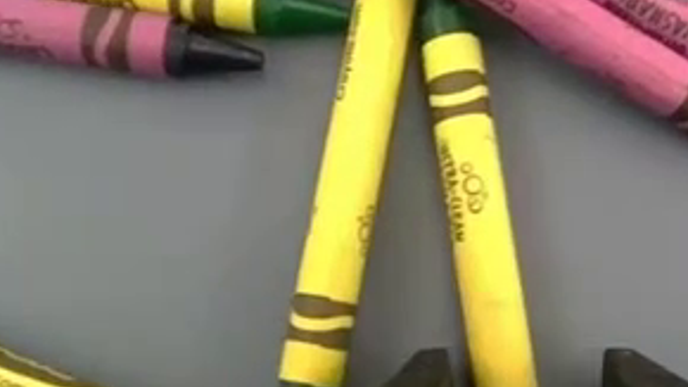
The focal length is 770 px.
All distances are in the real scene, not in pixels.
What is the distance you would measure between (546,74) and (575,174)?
16mm

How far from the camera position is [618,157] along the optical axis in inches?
4.41

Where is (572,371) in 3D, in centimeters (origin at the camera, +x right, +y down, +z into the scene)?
(3.3, 2.5, 10.7)

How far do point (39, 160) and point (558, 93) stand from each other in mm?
75

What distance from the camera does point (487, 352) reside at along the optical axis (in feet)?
0.332

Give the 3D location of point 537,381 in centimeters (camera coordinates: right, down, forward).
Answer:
(2.8, 2.7, 10.7)

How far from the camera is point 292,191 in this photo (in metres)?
0.114

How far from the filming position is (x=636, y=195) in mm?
111

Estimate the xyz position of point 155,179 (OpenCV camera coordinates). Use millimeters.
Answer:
(-26, -2, 115)

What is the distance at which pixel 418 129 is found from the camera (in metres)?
0.115

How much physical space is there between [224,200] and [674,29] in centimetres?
6.9

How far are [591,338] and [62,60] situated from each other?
8.4 centimetres

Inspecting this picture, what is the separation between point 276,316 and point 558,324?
40 mm

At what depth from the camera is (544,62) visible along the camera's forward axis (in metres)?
0.115

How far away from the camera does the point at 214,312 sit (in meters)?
0.111

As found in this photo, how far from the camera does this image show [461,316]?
0.109 meters

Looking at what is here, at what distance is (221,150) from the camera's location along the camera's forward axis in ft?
0.379

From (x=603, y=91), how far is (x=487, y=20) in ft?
0.067
